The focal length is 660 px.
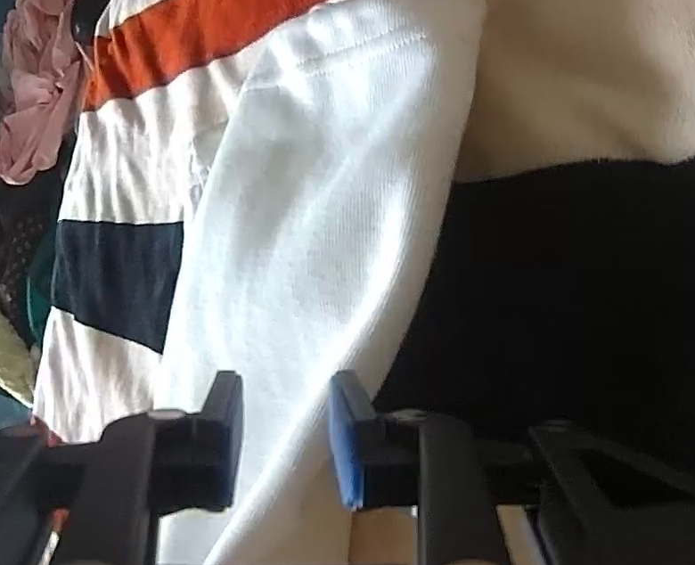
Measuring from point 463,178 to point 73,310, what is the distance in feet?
1.511

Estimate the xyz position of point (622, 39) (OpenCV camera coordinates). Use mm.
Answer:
(75, -63, 159)

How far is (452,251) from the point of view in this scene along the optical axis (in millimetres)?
196

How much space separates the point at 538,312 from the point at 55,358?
54.5 cm

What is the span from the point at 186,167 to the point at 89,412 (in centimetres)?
23.0

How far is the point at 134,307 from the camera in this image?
0.467m

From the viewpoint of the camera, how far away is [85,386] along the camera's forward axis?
0.533 m

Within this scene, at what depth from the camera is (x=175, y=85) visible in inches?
18.27

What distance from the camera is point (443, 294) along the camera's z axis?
7.77 inches

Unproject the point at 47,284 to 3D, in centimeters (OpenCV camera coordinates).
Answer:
(-57.9, 1.0, 119.4)

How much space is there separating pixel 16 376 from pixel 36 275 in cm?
21.9

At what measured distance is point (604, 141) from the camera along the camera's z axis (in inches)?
6.38

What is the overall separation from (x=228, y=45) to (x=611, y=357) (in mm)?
336

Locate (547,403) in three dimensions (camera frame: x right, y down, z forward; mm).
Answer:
(52, 32, 165)

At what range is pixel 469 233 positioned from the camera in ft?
0.628

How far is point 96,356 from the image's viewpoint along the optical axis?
1.619 feet

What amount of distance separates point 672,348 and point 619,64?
0.075m

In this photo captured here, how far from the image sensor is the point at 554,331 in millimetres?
167
